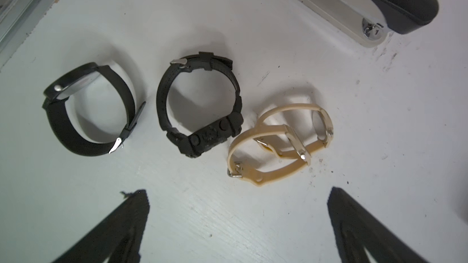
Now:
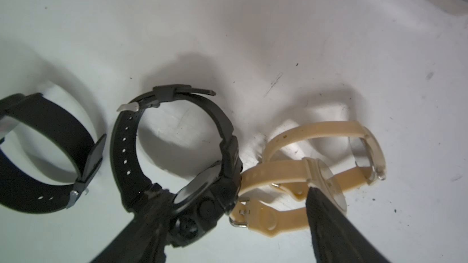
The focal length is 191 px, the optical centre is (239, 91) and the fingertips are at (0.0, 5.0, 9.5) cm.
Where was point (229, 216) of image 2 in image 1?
[227, 166]
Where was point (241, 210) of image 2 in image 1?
[237, 166]
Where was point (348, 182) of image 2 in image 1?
[313, 148]
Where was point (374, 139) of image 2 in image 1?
[325, 111]
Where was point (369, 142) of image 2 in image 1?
[322, 112]
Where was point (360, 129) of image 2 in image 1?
[317, 106]
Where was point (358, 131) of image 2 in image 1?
[316, 107]
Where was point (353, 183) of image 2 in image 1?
[316, 148]
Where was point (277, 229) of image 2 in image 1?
[263, 181]
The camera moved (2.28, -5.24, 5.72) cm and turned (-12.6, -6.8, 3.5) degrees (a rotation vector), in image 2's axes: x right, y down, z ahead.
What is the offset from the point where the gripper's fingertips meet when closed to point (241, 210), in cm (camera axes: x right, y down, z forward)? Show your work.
In image 1: (237, 166)
Lens distortion: small
With the camera's turn undone = (237, 166) rotated by (12.6, 6.8, -3.5) degrees = (262, 120)
Parallax in y = 120 − 210 = -90 px
Pixels from centre = 120 − 91 = 29 px
Depth = (focal length × move down − pixels from centre × move ahead) / parallax = (191 × (-5.24) − 29 × 5.72) / (-90) = (-1000.84 − 165.88) / (-90) = -1166.72 / (-90) = 13.0 cm
Right of the camera ≈ 0.1 cm
Down from the camera ≈ 7.6 cm
Offset = (right, down, depth) − fingertips = (0.1, 7.6, 13.0) − (0.0, 5.0, 9.5) = (0.1, 2.6, 3.5) cm
Is that point where the fingertips would close? no
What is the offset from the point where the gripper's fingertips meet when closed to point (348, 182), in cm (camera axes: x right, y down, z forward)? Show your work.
In image 1: (313, 148)
Lens distortion: small
With the camera's turn undone = (313, 148) rotated by (12.6, 6.8, -3.5) degrees = (339, 101)
Parallax in y = 101 − 182 = -81 px
Pixels from centre = 101 − 91 = 10 px
Depth = (focal length × move down − pixels from centre × move ahead) / parallax = (191 × (-5.24) − 10 × 5.72) / (-81) = (-1000.84 − 57.2) / (-81) = -1058.04 / (-81) = 13.1 cm
Right of the camera ≈ 7.4 cm
Down from the camera ≈ 5.9 cm
Offset = (right, down, depth) − fingertips = (7.4, 5.9, 13.1) − (0.0, 5.0, 9.5) = (7.4, 0.9, 3.6) cm
Is that point where the fingertips would close? no
